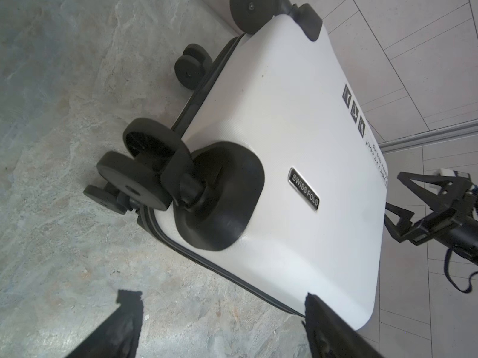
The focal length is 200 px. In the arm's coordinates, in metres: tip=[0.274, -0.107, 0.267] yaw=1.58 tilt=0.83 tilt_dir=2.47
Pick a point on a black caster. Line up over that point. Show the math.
Black caster: pixel (194, 63)
Going straight down, the gripper lands at: (124, 248)
Offset right in the picture ≈ 0.078 m
Offset up in the picture ≈ 0.282 m
Picture right, in the arm's axes = (cos(yaw), sin(yaw)) = (cos(1.58), sin(1.58)) = (-0.009, 1.000)
Picture up, in the arm's axes = (-sin(yaw), cos(yaw)) = (-1.000, -0.009)
Move = offset right * picture right + offset up * picture up = 0.078 * (-0.009, 1.000) + 0.282 * (-1.000, -0.009) = (-0.283, 0.075) m
New position = tip + move = (0.274, -0.107) + (-0.283, 0.075) = (-0.009, -0.032) m
Distance to move = sqrt((-0.283)^2 + 0.075^2) = 0.293 m
Already lined up (within 0.02 m)? 0.293 >= 0.02, so no
